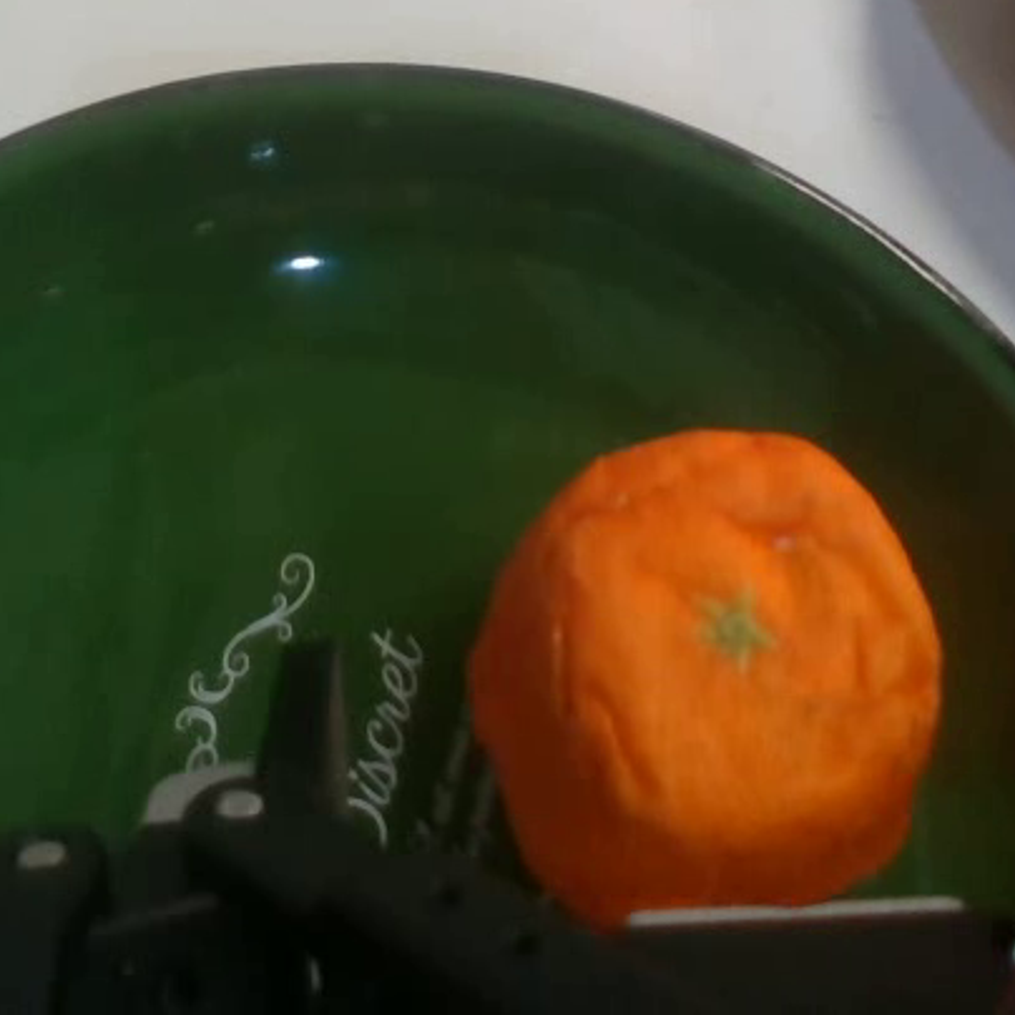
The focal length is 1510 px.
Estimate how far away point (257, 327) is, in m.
0.250
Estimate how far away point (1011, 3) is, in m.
0.299
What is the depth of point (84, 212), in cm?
23.9
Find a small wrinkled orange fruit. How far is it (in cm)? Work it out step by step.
Pixel: (707, 662)
Edges: (469, 696), (942, 646)
Apparent size = sqrt((942 - 469)^2 + (696 - 646)^2) = 476 px
Physical size: about 6.3 cm
Depth = focal length * physical size / apparent size = 1510 * 6.3 / 476 = 20.0 cm
